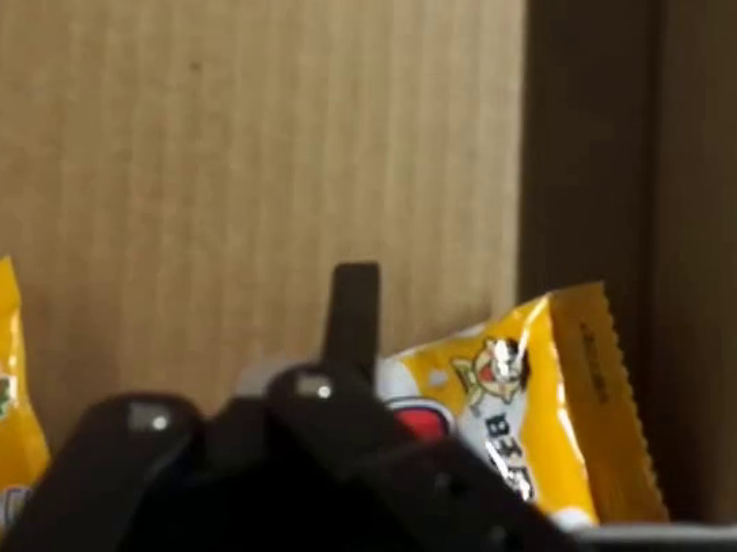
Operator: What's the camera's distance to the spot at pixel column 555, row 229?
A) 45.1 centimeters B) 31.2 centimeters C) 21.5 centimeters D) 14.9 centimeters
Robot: C
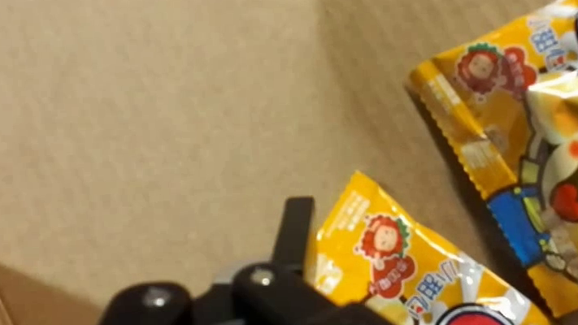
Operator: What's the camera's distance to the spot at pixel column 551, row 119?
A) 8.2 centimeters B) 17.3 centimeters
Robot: B
